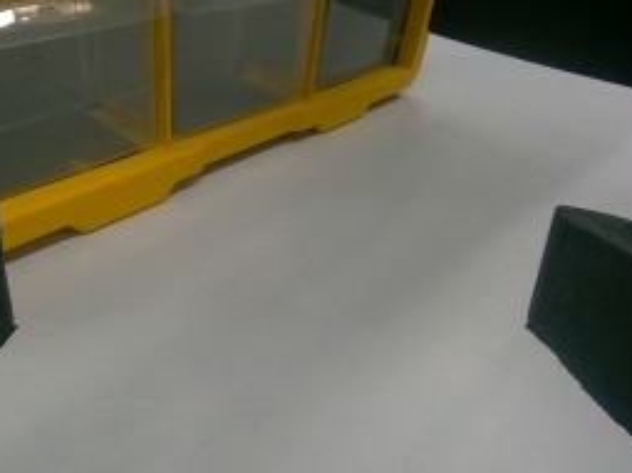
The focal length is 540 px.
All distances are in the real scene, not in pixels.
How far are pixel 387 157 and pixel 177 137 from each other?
14.9cm

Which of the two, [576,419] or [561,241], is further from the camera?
[576,419]

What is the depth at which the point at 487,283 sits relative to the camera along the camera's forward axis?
0.877 ft

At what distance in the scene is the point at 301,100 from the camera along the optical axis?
0.36m

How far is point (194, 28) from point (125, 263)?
120mm

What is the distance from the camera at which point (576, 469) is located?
0.613ft

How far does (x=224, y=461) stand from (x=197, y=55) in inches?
7.80

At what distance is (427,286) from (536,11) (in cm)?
49.3

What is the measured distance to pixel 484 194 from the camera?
345mm

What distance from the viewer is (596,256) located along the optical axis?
86 mm

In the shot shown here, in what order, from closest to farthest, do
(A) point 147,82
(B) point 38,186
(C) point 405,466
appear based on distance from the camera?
(C) point 405,466 < (B) point 38,186 < (A) point 147,82

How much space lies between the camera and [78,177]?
0.791ft

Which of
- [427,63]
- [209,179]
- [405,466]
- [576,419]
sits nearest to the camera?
[405,466]

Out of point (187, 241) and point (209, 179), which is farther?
point (209, 179)

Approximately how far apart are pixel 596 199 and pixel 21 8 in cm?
33.7

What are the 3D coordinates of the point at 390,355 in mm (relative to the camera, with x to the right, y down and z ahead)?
(28, 47, 216)

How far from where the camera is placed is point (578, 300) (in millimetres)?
90

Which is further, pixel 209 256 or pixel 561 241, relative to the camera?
pixel 209 256

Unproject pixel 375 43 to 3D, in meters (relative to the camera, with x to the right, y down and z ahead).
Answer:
(0.042, -0.143, 0.411)

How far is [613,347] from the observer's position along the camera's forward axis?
0.08 m

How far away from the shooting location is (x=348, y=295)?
243 mm

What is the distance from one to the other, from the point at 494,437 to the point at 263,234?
0.14 meters

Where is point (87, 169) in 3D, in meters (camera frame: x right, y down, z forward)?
(-0.109, -0.032, 0.246)
